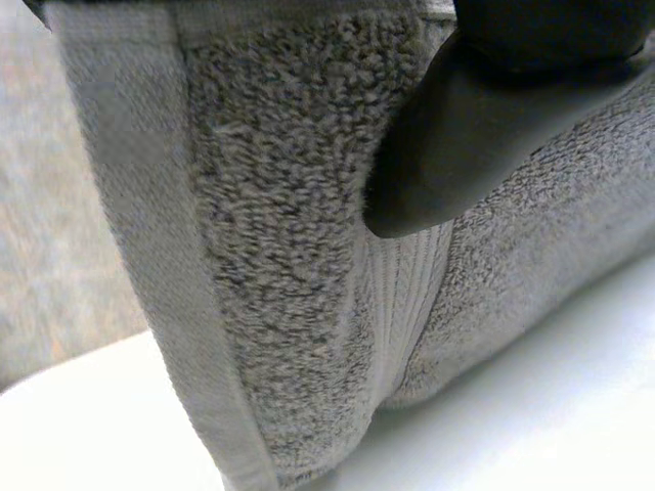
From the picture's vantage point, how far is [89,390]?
1.675ft

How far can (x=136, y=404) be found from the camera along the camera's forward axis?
0.456 metres

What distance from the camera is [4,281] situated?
55.6 centimetres

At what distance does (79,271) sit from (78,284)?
0.020 m

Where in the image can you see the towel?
(288, 257)

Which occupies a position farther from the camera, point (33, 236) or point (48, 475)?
point (33, 236)

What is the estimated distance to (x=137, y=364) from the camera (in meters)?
0.547

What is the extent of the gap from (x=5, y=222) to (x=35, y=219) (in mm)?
34

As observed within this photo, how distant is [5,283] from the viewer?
55.7 centimetres

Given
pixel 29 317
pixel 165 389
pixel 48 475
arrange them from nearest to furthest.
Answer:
pixel 48 475 < pixel 165 389 < pixel 29 317

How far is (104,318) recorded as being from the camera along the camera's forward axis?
616mm

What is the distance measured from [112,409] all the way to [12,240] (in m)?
0.291

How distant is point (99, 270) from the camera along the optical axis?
604 mm

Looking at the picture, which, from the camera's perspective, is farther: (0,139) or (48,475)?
(0,139)

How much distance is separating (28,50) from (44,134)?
0.356 feet

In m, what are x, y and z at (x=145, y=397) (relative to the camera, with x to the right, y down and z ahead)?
(-0.213, 0.173, 0.465)

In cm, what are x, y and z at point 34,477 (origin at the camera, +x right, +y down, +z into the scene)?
(-28.2, 21.9, 38.3)

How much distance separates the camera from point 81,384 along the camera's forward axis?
20.86 inches
